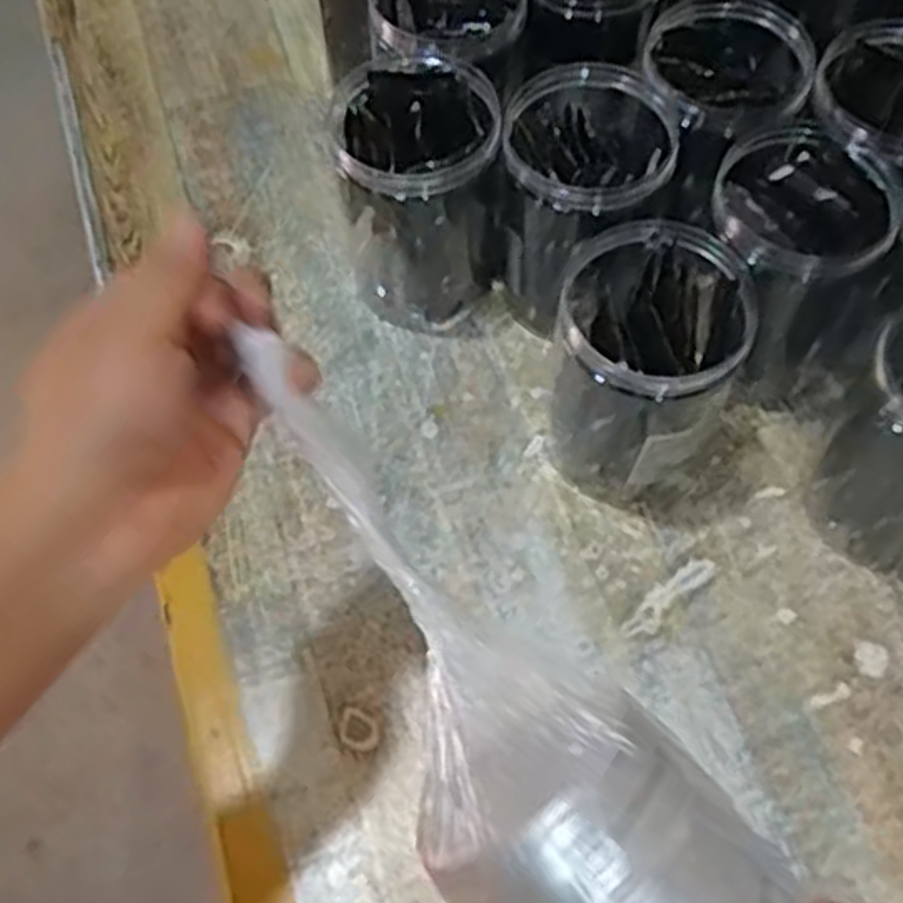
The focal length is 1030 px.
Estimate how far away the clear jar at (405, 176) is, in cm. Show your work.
Endpoints: (415, 54), (415, 331)
Physical size ≈ 17.1 cm
Size in pixels = 331 − 54 = 277 px
Distance = focal length × physical size / size in pixels = 1030 × 17.1 / 277 = 63.6 cm
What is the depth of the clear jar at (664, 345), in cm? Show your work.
Endpoints: (643, 220), (641, 496)
Physical size ≈ 15.3 cm
Size in pixels = √((643 − 641)² + (496 − 220)²) = 276 px
Distance = focal length × physical size / size in pixels = 1030 × 15.3 / 276 = 57.1 cm
